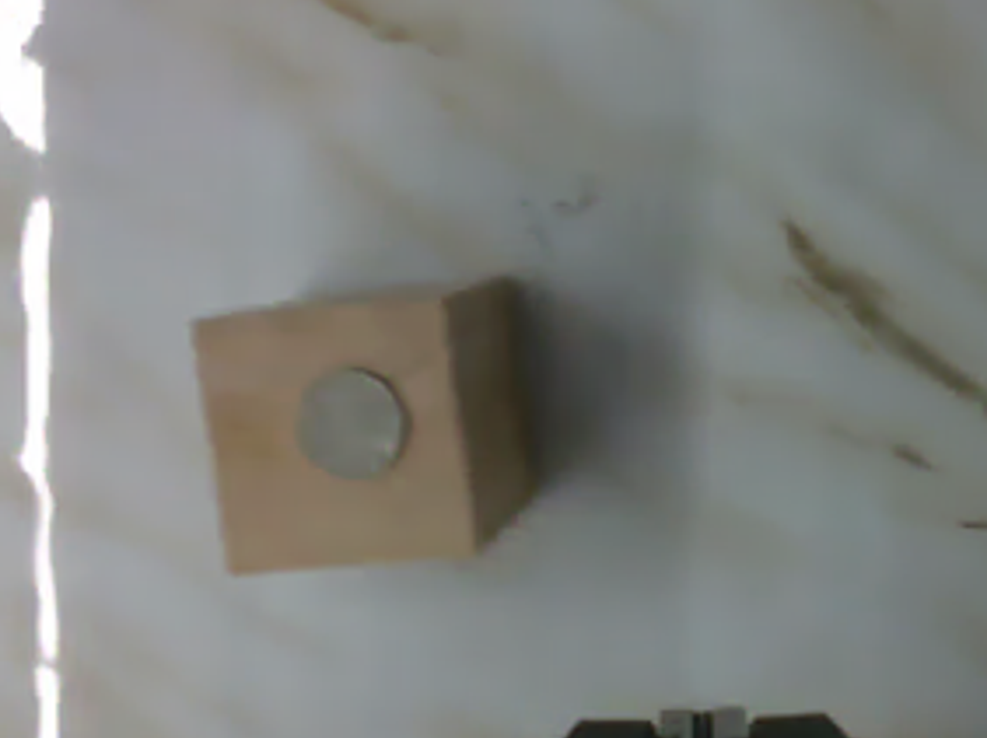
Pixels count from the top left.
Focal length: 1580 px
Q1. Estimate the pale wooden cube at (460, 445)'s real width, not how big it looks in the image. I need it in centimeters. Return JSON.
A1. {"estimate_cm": 7.7}

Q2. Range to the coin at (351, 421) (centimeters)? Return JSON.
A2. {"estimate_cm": 35.3}

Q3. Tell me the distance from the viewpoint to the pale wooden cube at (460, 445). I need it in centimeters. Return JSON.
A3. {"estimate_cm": 35.2}

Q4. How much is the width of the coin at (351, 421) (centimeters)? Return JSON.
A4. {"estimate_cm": 2.5}

